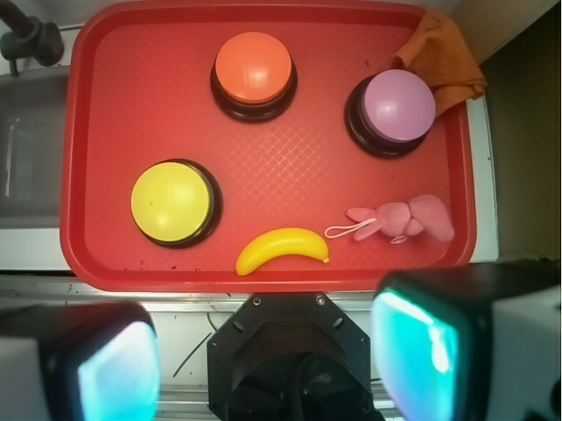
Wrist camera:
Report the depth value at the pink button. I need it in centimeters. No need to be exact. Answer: Somewhere near 26 cm.
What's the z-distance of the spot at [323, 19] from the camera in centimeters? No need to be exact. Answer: I'd estimate 30 cm.
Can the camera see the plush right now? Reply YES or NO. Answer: YES
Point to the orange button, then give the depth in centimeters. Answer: [255, 69], 26 cm
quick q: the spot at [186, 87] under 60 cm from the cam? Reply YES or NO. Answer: YES
